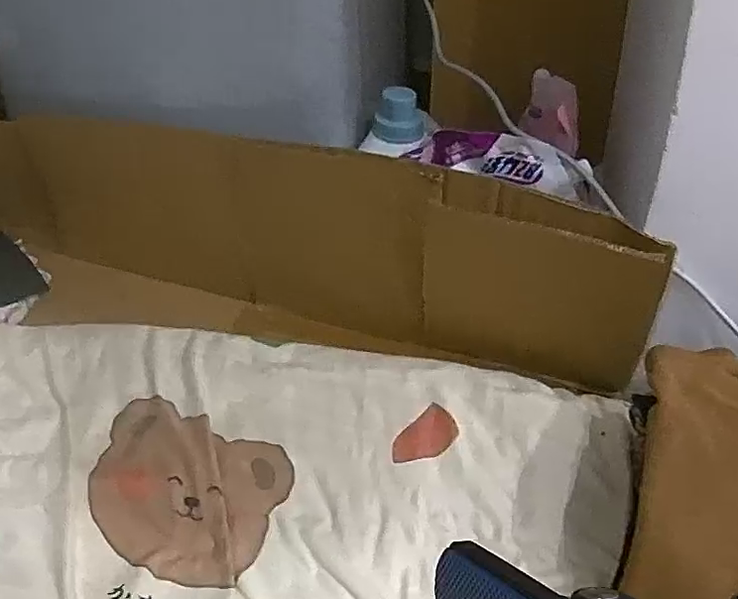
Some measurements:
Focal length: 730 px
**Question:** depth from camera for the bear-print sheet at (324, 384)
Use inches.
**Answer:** 30.0

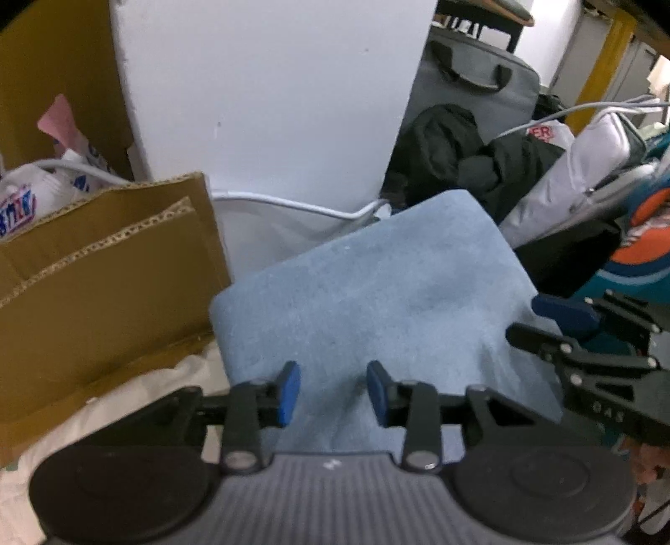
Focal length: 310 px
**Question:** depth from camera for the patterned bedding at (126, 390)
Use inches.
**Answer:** 10.3

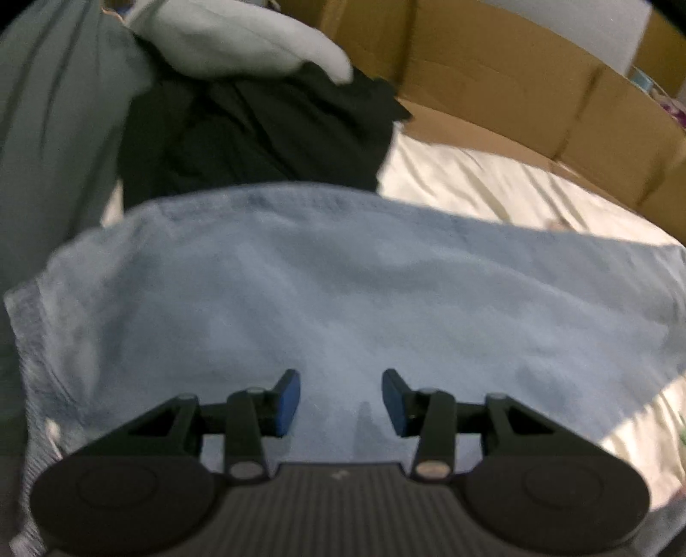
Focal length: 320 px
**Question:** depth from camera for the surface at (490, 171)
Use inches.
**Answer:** 14.4

